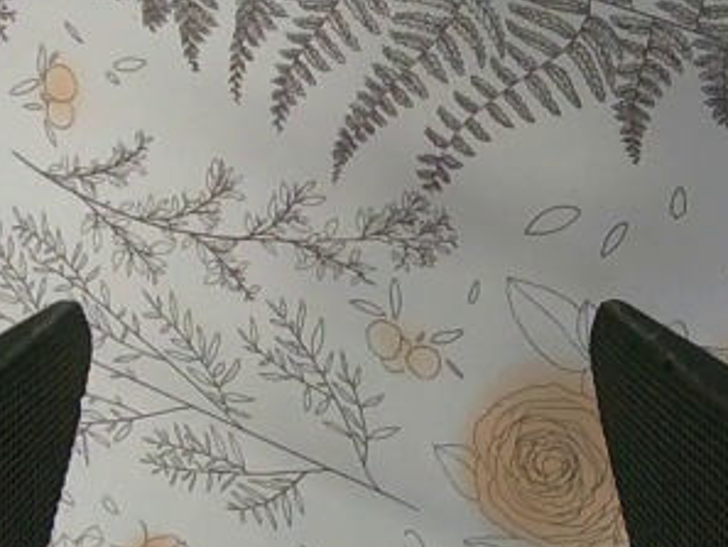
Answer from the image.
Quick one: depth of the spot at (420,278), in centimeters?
Depth: 22.2 cm.
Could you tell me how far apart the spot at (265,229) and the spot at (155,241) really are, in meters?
I'd say 0.032 m.
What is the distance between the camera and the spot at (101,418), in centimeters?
The camera is 26.6 cm from the spot at (101,418).
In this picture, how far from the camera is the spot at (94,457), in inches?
That's 10.7 in.
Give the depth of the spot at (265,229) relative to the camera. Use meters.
About 0.233 m.
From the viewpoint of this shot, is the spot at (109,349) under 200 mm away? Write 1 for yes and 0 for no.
0
